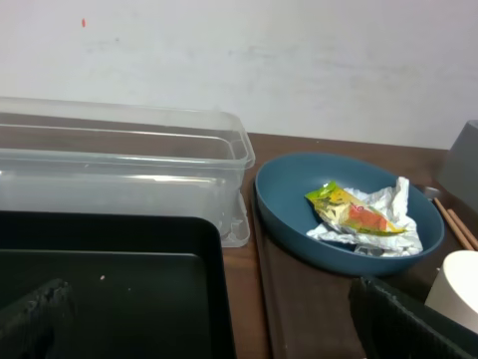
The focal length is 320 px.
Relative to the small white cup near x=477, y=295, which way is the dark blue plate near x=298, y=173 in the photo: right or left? Left.
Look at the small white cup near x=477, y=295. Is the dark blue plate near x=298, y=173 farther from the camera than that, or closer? Farther.
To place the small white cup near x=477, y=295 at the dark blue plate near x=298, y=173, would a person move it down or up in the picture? Up.
